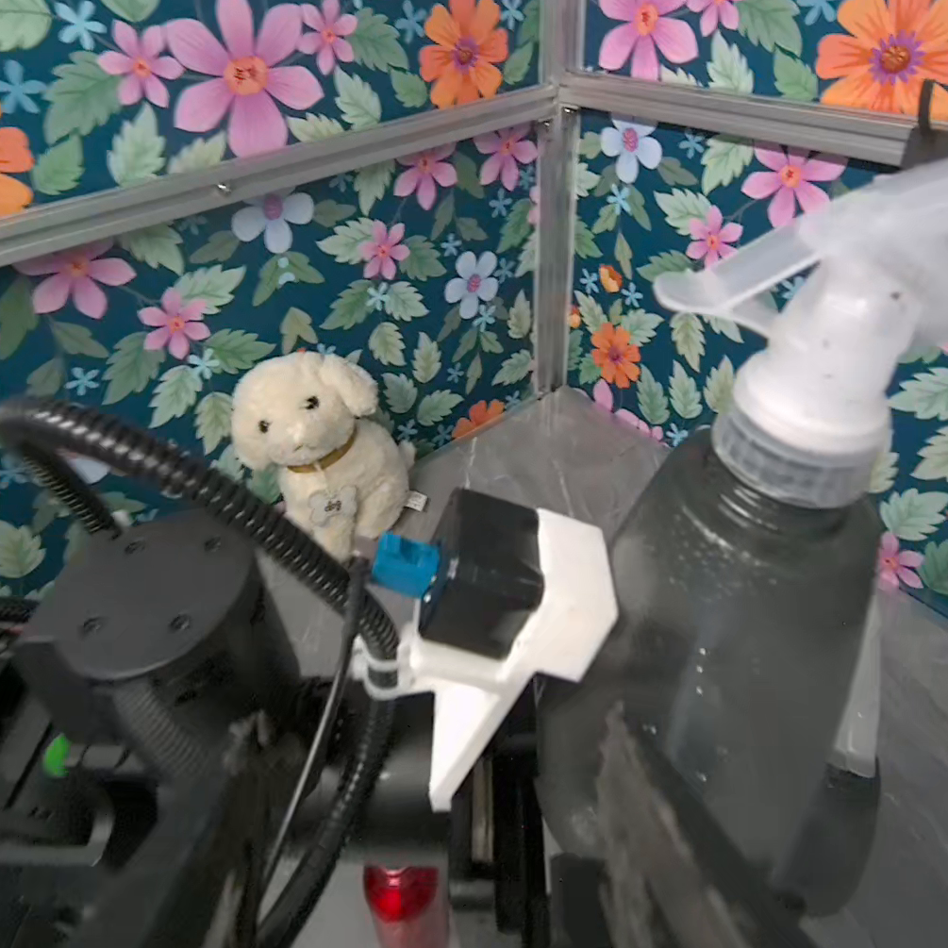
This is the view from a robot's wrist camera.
**Question:** Am I right that the cream plush dog near column 307, row 400 is wider than 10 inches?
**Answer:** No.

**Question:** Whats the length of the cream plush dog near column 307, row 400
(Unit: inches) Round it. Write numbers in words.
**Answer:** Nine inches.

